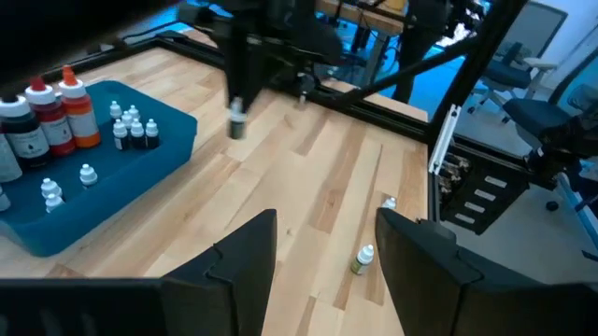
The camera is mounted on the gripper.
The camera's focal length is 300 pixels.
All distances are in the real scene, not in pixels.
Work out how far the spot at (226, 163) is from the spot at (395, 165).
Somewhere around 13.0 inches.

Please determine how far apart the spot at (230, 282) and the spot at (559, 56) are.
About 180.8 inches, straight-line.

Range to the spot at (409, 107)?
Looks like 33.2 inches.

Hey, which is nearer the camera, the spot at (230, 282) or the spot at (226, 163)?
The spot at (230, 282), I think.

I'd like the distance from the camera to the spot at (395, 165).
Somewhere near 23.8 inches.

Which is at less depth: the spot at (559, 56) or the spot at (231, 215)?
The spot at (231, 215).

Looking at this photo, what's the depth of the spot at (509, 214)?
It's roughly 81.4 inches from the lens.

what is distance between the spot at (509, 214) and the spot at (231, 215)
~89.2 inches

